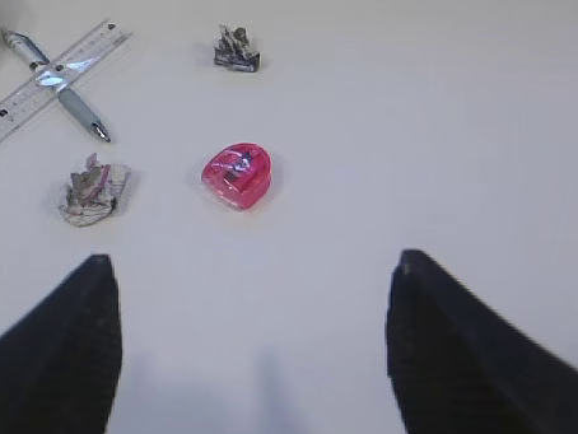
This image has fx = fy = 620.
What's the distance between the gripper's fingertips and the pink sharpener @ [238, 175]? I need it in m. Tell me briefly.
Distance from the fingertips to the pink sharpener @ [238, 175]: 0.260 m.
